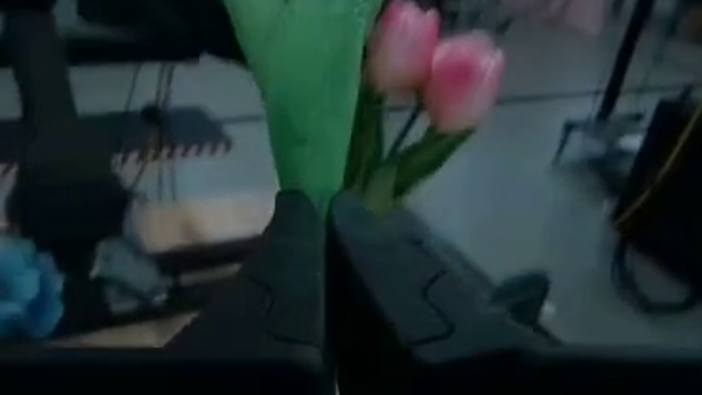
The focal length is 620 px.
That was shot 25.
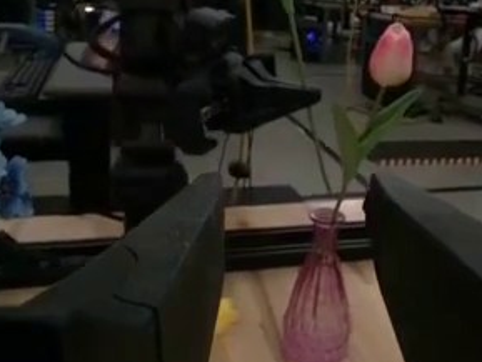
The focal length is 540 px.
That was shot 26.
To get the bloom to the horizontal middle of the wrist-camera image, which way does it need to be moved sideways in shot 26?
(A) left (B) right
(A)
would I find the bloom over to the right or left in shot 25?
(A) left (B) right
(B)
